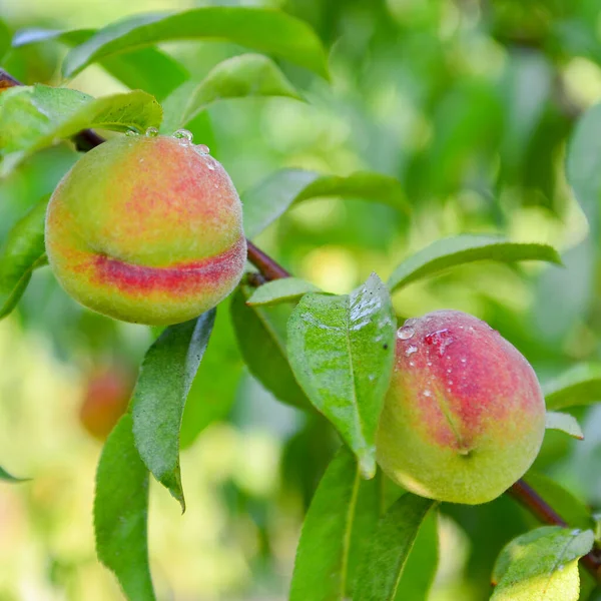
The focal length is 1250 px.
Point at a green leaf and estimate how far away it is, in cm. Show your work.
Position in the image: (201, 28)
Opposite edges: (71, 50), (314, 32)
Size in the image = √((314 − 71)² + (50 − 32)²) = 244 px
Actual size ≈ 7.8 cm
Depth = focal length × actual size ÷ size in the image = 1250 × 7.8 ÷ 244 = 40.0 cm
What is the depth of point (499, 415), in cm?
32.6
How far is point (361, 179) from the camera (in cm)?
42.5
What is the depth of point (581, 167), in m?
0.449
